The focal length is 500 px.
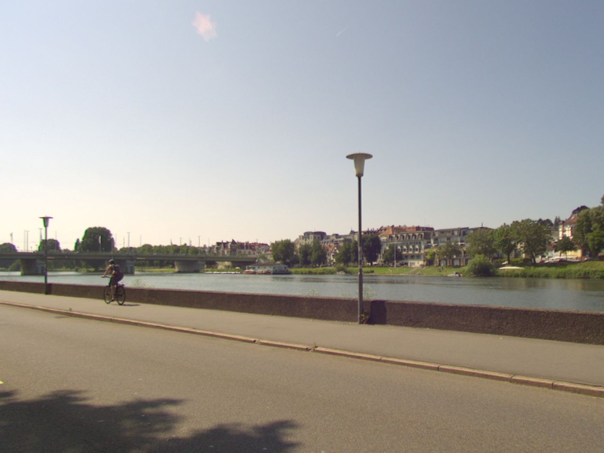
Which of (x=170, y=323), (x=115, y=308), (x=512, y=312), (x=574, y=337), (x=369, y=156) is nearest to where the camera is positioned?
(x=574, y=337)

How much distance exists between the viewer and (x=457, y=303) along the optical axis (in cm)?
1040

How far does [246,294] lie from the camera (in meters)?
15.5

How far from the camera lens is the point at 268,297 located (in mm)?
14354

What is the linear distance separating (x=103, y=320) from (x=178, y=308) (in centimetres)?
314

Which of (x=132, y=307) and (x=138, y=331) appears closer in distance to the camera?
(x=138, y=331)

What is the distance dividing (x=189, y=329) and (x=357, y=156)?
5.65 metres

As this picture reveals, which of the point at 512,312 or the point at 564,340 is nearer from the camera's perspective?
the point at 564,340

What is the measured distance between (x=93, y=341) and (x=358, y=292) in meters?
6.42

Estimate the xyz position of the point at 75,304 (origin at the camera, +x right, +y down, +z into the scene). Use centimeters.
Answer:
(-906, 307, 2100)

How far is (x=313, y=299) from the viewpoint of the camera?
13078 mm

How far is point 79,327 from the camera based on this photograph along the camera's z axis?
13.6 metres

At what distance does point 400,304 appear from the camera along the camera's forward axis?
11.1 metres

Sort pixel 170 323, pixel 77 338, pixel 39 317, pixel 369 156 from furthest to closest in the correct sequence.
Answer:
pixel 39 317, pixel 170 323, pixel 369 156, pixel 77 338

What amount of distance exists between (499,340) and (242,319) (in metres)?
6.99

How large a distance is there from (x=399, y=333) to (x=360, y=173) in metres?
3.82

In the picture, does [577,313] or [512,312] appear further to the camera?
[512,312]

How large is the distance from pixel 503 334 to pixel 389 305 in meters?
2.75

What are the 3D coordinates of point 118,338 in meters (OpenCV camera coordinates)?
(-3.93, 2.36, 11.14)

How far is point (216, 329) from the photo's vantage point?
38.7 ft

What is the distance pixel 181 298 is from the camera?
699 inches

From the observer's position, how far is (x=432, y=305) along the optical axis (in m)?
10.5

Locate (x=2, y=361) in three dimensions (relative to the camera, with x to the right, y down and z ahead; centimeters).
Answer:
(-468, 207, 825)
